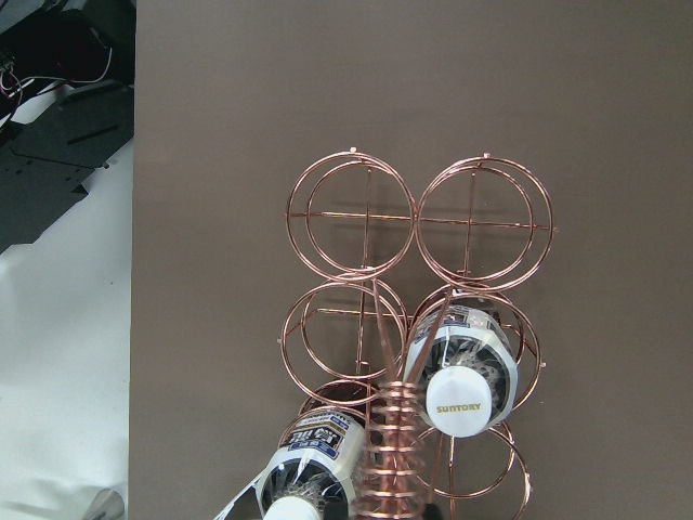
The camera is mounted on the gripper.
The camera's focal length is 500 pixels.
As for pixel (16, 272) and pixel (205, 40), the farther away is pixel (16, 272).
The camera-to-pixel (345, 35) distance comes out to 45 centimeters.
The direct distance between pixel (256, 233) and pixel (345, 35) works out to 20 centimeters.
